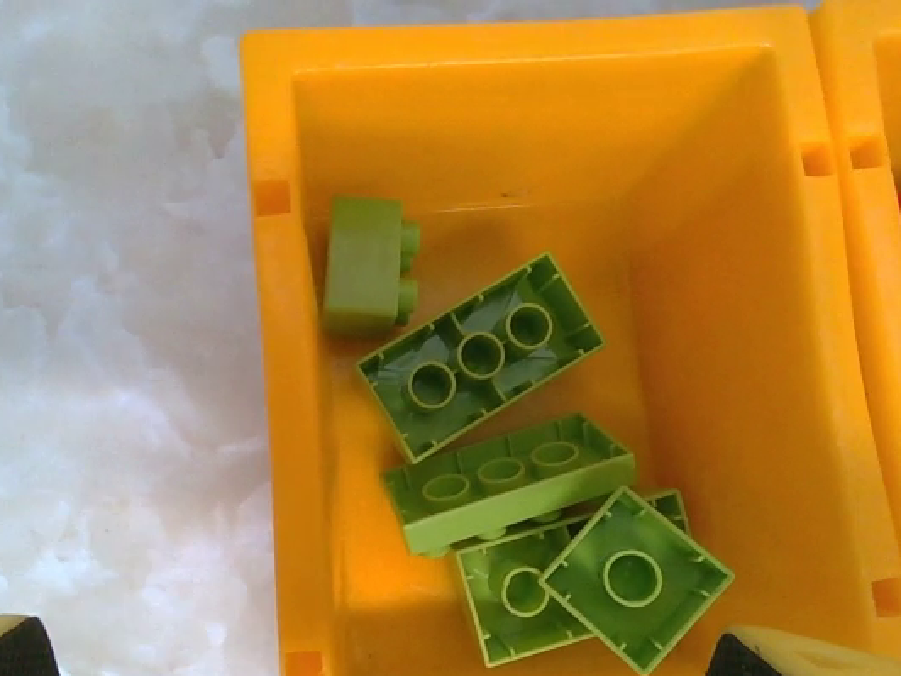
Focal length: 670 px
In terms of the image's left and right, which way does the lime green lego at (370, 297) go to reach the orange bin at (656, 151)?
right
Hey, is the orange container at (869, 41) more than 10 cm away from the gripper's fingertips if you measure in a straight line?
Yes
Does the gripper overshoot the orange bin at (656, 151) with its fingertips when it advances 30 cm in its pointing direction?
Yes
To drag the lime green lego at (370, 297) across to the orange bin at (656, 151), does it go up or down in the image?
up
